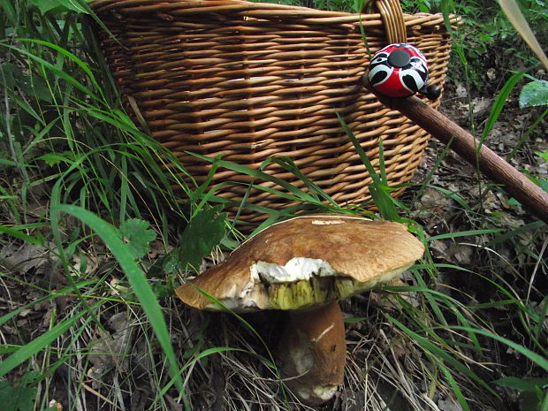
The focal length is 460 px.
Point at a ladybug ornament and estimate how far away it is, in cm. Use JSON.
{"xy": [400, 72], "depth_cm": 40.7}
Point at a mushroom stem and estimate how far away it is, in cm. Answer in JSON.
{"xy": [314, 353], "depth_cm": 35.4}
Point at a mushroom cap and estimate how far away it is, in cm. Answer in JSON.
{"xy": [305, 264], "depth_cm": 29.1}
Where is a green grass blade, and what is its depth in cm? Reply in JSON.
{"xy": [134, 282], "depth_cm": 23.6}
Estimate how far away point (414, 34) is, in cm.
47.2
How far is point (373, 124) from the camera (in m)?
0.468
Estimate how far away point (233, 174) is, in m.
0.428
